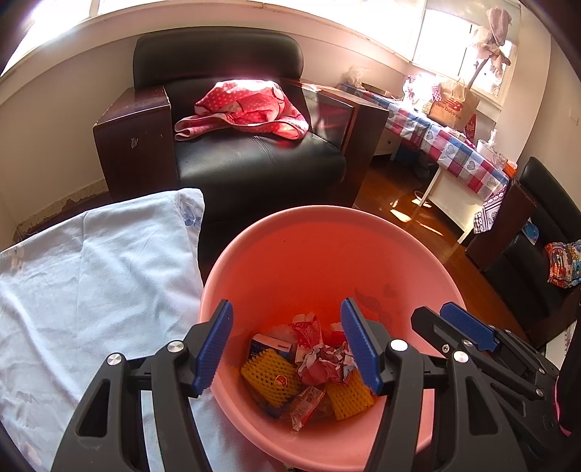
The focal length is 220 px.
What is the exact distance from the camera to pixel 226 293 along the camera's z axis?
0.15 metres

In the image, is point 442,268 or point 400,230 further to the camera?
point 400,230

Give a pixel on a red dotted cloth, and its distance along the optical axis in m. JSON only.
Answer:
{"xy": [243, 109], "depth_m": 0.682}

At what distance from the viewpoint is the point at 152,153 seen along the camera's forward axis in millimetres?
396

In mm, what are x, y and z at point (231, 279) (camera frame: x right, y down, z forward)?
(-43, 24, 163)

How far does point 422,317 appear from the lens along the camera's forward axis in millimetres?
123

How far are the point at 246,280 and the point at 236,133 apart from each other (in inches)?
25.70

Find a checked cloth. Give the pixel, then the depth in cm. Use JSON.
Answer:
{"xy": [454, 153], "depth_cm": 89.6}

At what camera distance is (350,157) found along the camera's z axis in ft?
2.44

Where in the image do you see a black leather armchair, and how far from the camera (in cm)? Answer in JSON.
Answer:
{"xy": [254, 163], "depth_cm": 59.2}

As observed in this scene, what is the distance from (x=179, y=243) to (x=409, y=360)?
0.676 feet

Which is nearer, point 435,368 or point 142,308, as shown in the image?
point 435,368

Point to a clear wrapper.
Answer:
(305, 407)

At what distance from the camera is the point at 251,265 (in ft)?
0.62

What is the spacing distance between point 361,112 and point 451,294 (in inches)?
25.81

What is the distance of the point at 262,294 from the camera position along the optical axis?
0.747 feet

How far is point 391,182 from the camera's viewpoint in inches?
55.30

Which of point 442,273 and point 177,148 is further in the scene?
point 177,148

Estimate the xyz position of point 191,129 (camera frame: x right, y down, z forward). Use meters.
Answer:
(-0.306, -0.372, 0.594)

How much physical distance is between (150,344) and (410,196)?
1574 mm

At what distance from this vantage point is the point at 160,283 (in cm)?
16.3

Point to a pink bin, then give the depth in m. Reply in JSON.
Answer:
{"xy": [327, 218], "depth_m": 0.219}
